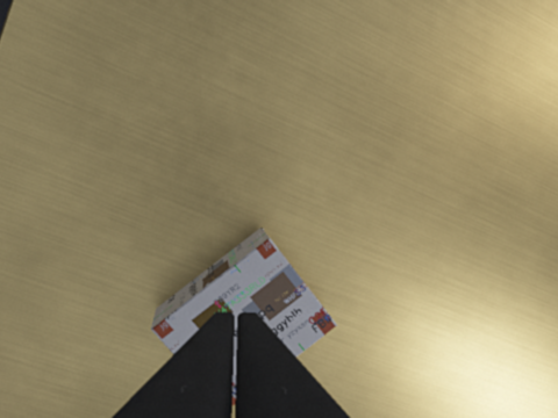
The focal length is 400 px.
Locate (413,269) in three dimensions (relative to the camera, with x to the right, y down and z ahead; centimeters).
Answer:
(9.1, 4.2, 28.0)

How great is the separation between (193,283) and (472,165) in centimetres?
19.9

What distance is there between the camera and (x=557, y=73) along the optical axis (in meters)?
0.277

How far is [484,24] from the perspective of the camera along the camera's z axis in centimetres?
26.1

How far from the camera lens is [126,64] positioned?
0.222m

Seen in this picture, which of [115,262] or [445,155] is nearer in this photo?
[115,262]

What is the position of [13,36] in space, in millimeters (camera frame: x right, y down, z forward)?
(-147, -95, 207)

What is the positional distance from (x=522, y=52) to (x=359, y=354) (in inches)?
8.93

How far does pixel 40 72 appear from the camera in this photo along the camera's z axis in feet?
0.699

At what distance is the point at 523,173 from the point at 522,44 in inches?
3.30

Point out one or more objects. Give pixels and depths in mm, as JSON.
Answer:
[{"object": "box", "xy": [247, 289], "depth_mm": 226}]

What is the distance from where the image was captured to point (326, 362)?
27.8cm

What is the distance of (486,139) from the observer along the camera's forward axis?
0.274m

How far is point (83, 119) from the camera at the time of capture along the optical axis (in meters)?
0.221

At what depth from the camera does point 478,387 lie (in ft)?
1.006

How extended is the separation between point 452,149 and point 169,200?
0.614 feet
